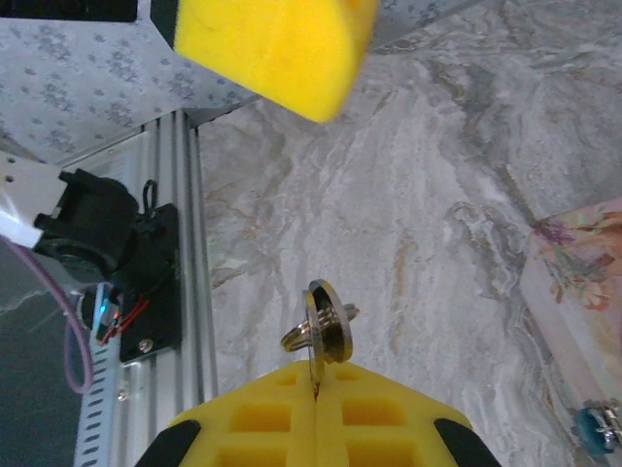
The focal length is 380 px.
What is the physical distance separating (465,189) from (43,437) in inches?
19.82

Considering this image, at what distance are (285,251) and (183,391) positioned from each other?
171 mm

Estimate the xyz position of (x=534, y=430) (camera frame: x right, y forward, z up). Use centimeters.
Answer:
(15.7, 26.5, -13.9)

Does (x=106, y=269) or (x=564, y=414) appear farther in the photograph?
(x=106, y=269)

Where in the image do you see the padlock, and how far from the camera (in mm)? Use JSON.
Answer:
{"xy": [595, 428], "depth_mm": 222}

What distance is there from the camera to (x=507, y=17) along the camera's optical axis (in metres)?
0.497

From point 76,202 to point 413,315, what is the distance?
1.024ft

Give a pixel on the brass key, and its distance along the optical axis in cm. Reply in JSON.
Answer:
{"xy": [318, 326], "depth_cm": 7.5}

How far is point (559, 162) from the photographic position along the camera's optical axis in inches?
14.39

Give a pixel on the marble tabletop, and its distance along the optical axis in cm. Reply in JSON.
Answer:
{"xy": [408, 195], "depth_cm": 40.1}

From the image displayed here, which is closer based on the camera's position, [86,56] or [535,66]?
[535,66]

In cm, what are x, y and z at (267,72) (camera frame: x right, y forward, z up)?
(-0.9, 7.3, 3.1)

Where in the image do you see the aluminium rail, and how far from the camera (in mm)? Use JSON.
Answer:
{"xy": [185, 292], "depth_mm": 423}

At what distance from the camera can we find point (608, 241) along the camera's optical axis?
9.15 inches

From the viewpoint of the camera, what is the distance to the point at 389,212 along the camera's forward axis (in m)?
0.397

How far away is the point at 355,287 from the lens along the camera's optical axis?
0.365 meters

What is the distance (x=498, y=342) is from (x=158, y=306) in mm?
334

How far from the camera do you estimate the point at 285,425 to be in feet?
0.234

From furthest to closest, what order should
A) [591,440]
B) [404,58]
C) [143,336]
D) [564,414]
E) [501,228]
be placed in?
[404,58]
[143,336]
[501,228]
[564,414]
[591,440]

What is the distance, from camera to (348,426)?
62mm

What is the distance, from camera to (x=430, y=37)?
1.722ft
